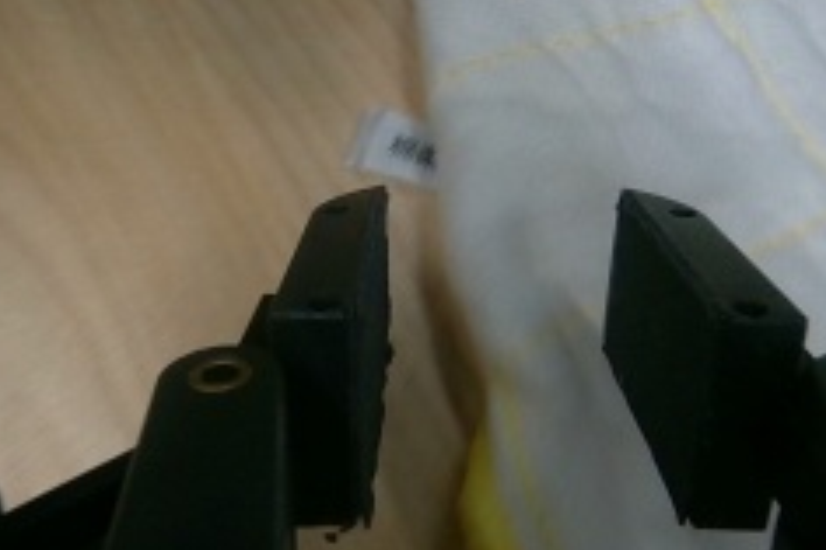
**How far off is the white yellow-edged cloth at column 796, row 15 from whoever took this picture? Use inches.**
6.1 in, roughly.

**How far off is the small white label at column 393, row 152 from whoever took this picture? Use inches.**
5.2 in, roughly.

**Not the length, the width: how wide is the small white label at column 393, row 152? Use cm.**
Looks like 1.4 cm.

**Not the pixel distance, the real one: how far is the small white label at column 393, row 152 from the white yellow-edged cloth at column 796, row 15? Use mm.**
roughly 89 mm

